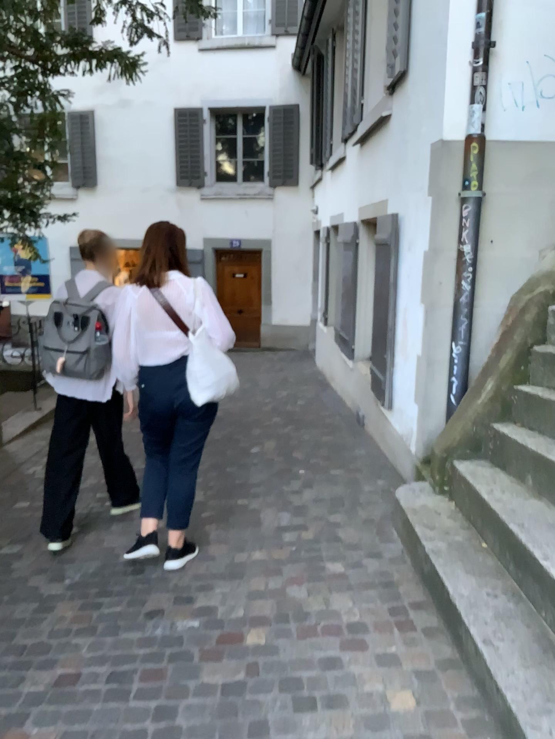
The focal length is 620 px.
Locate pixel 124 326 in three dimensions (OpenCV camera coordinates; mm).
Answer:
(-748, -173, 3055)

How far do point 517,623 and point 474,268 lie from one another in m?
1.99

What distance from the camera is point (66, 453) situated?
10.9ft

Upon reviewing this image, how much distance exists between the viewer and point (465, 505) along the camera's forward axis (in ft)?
10.2

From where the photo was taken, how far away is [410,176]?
4.03m

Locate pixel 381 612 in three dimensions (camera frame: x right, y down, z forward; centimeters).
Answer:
(44, 105, 260)

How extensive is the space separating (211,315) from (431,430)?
177cm

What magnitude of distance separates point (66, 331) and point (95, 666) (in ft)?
5.25

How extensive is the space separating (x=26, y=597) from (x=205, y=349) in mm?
1400

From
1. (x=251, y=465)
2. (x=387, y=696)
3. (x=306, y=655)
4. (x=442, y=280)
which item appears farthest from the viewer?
(x=251, y=465)

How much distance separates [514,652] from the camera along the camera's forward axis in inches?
81.7

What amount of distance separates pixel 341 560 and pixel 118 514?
1.47m

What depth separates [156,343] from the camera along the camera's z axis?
9.38 ft

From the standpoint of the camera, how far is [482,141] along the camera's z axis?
3426mm

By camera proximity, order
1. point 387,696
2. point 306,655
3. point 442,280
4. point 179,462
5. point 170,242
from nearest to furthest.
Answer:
point 387,696 < point 306,655 < point 170,242 < point 179,462 < point 442,280

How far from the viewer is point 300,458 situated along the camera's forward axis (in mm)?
4801

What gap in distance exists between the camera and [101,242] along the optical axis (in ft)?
11.0

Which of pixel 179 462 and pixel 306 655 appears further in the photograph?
pixel 179 462

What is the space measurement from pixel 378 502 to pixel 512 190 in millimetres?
2002

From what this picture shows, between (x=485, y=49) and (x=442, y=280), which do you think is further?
(x=442, y=280)

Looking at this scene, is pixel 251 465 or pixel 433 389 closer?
pixel 433 389

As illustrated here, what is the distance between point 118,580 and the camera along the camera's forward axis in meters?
2.95

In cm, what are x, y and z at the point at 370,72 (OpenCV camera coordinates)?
(74, -230, 493)
